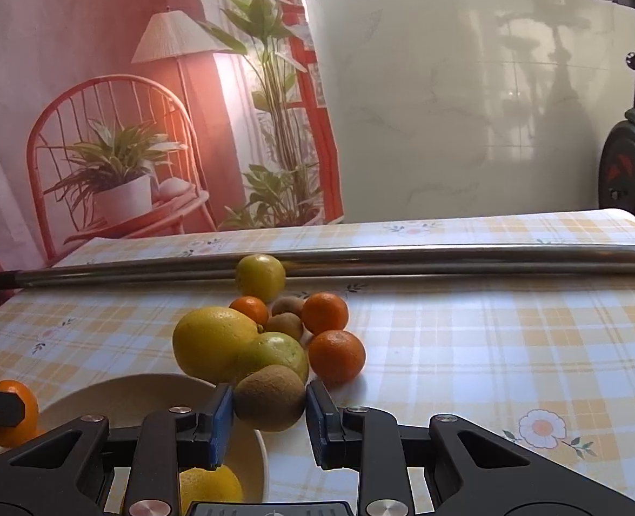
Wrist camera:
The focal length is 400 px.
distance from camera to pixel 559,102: 1.179 m
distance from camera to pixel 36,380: 0.304 m
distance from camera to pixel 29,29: 0.571 m
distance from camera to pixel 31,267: 0.684 m
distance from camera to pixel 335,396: 0.254 m
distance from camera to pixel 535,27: 1.084 m
